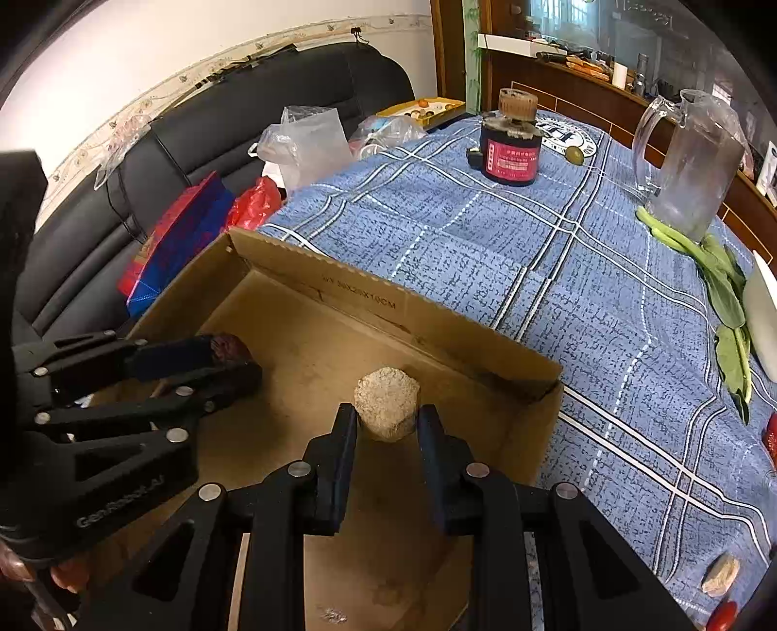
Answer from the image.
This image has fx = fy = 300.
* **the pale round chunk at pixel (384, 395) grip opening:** 2.5cm
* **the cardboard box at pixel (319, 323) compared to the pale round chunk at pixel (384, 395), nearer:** the pale round chunk
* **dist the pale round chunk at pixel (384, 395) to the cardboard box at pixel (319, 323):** 6.8cm
